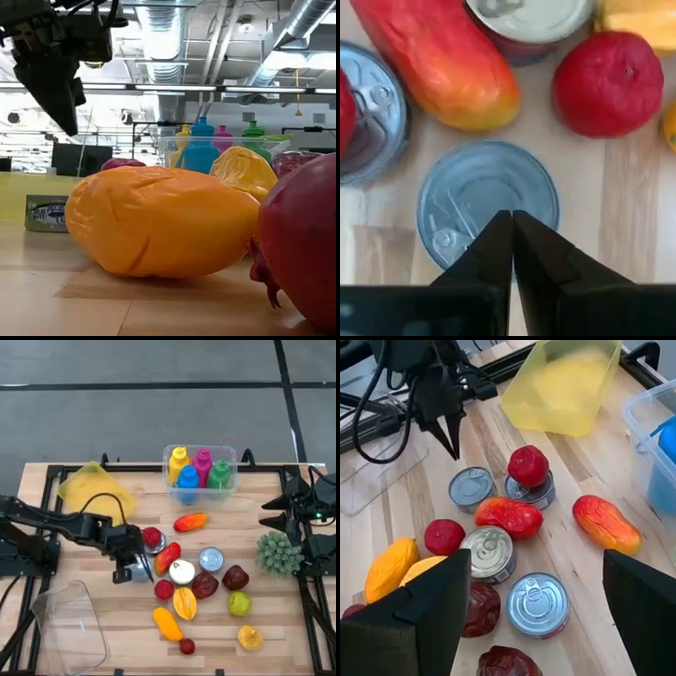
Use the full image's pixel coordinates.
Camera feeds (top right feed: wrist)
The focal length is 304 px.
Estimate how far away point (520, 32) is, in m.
0.181
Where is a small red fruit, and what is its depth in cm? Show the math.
Pixel: (608, 83)
Edge pixels: (553, 84), (663, 84)
Size in pixels = 663 - 553 = 110 px
Physical size ≈ 6.5 cm
Distance = focal length × physical size / size in pixels = 304 × 6.5 / 110 = 18.0 cm
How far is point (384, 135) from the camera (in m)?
0.178
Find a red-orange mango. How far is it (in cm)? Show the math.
Pixel: (438, 56)
Edge pixels: (403, 80), (477, 27)
Size in pixels = √((477 - 403)² + (80 - 27)²) = 91 px
Physical size ≈ 5.1 cm
Distance = focal length × physical size / size in pixels = 304 × 5.1 / 91 = 17.0 cm
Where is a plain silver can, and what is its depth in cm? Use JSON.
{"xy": [487, 198], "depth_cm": 17.3}
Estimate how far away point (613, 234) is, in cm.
22.3
